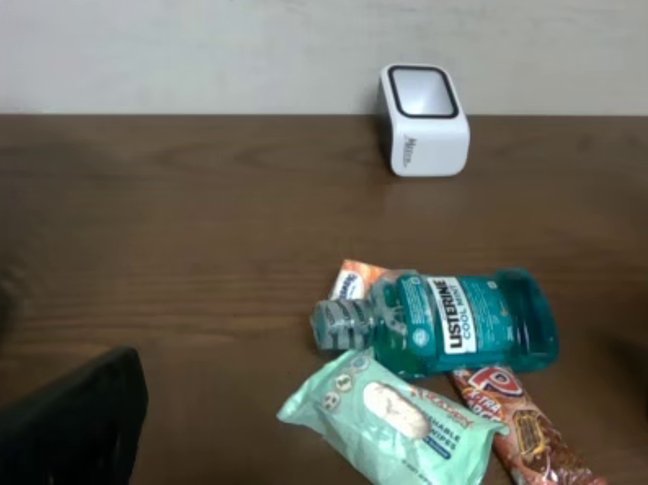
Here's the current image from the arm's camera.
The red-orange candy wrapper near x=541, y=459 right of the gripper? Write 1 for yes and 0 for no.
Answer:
1
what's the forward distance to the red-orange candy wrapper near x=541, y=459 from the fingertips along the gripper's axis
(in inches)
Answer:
5.9 in more.
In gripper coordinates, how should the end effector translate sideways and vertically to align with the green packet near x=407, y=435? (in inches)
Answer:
Move 0.3 in to the right and 7.6 in down.
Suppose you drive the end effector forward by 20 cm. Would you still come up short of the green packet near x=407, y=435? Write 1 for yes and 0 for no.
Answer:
0
